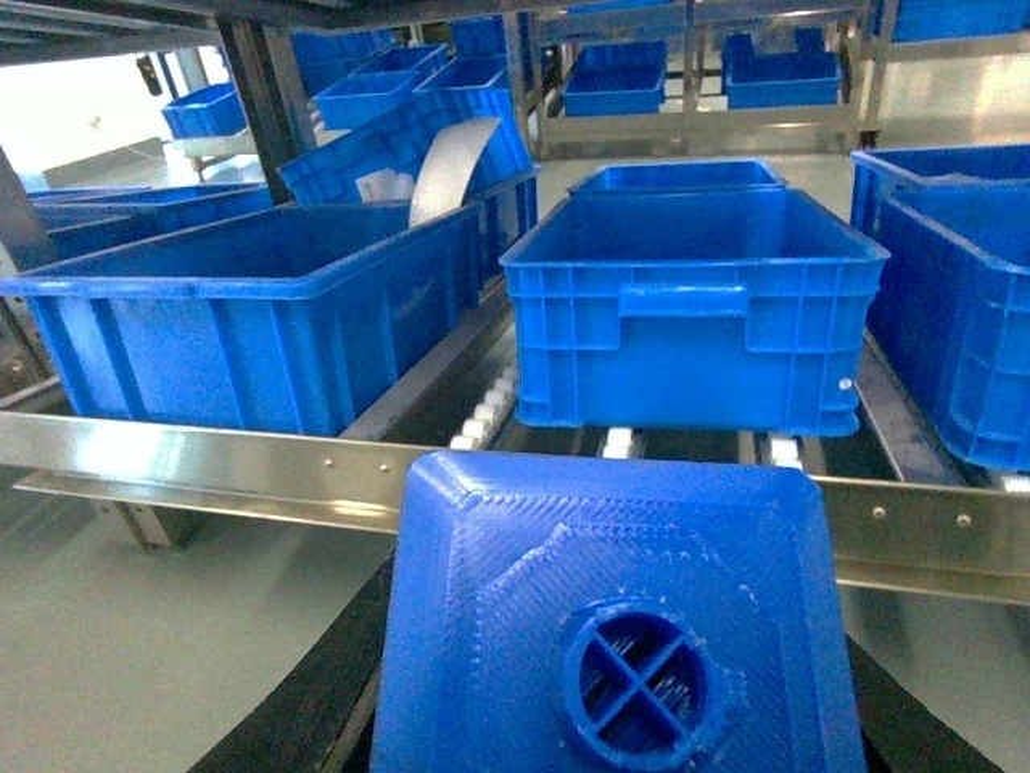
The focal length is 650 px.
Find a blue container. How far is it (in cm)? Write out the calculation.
Position in the image: (599, 615)
Opposite edges: (390, 612), (839, 612)
Size in the image = 839 - 390 = 449 px
Real size ≈ 4.4 cm
Depth = focal length * real size / size in the image = 650 * 4.4 / 449 = 6.4 cm
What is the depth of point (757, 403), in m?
0.582
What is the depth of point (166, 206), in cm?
118.1
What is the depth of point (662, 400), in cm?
59.9
